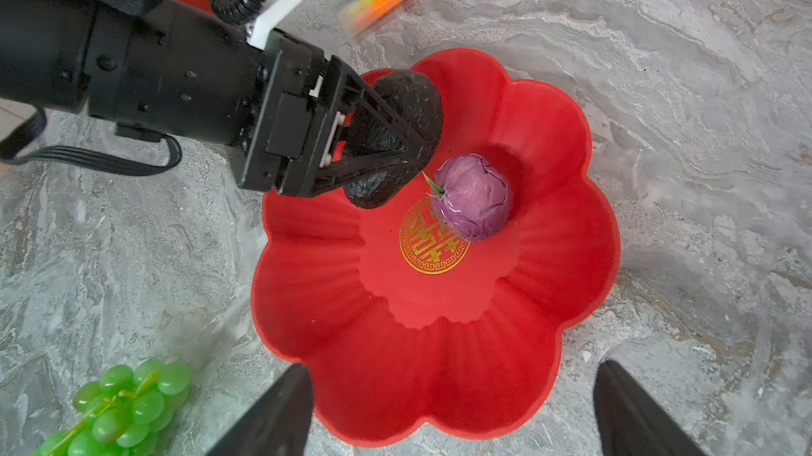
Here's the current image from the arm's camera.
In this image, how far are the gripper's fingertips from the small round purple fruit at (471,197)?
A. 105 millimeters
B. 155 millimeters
B

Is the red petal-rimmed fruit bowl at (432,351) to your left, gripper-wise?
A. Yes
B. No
A

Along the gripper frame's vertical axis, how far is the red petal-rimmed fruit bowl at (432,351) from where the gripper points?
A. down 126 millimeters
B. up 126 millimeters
A

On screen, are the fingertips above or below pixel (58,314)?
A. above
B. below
B

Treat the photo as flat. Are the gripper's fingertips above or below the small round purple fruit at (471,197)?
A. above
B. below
B

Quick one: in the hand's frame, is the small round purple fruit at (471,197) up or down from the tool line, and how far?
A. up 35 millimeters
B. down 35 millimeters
B

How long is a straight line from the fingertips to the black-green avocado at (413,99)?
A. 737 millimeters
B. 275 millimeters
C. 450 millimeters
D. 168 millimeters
D

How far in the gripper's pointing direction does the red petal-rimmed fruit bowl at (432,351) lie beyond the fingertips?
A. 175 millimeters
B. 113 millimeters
B

